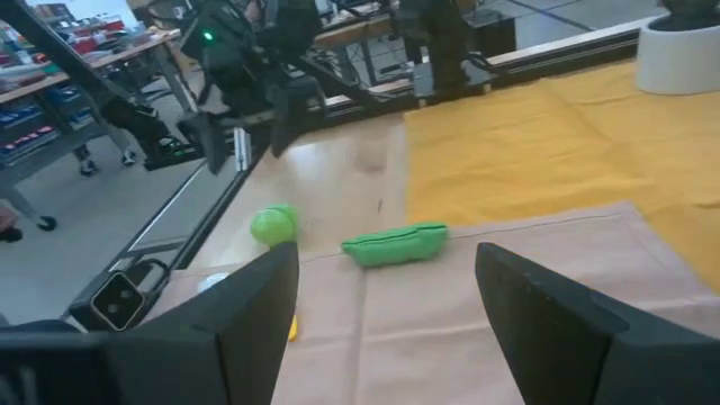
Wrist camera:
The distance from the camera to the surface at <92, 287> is 0.33 meters.
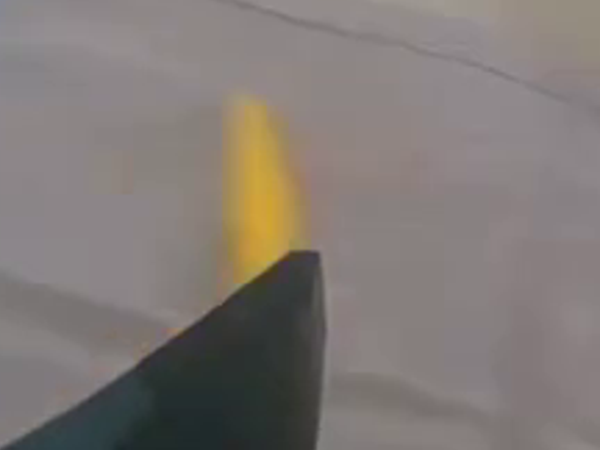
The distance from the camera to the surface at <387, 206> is 0.23 meters.
